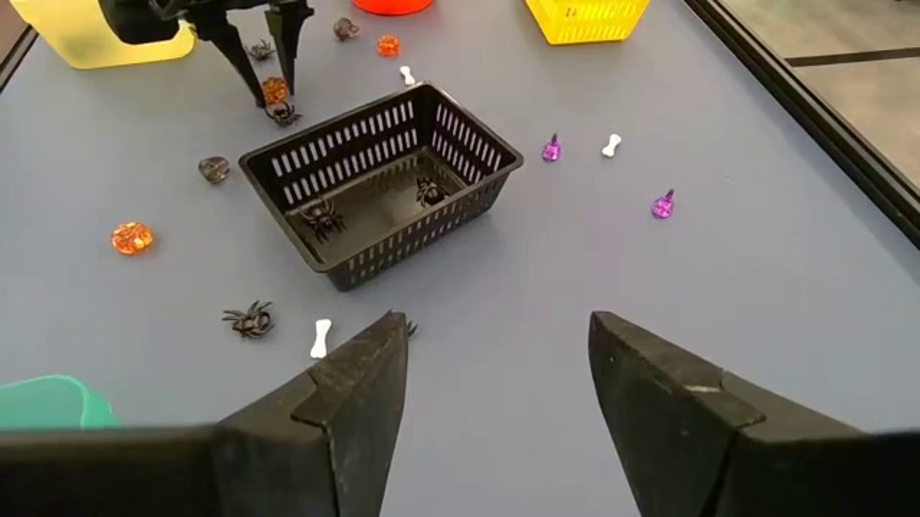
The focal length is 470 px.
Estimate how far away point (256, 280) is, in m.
0.31
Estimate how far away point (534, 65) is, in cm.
47.2
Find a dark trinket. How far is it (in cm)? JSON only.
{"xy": [429, 188], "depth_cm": 36.1}
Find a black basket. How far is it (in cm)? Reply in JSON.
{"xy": [352, 164], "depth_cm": 35.1}
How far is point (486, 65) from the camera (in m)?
0.47
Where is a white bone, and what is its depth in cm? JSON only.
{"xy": [324, 323], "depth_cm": 29.0}
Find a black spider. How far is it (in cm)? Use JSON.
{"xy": [253, 323], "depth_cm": 28.8}
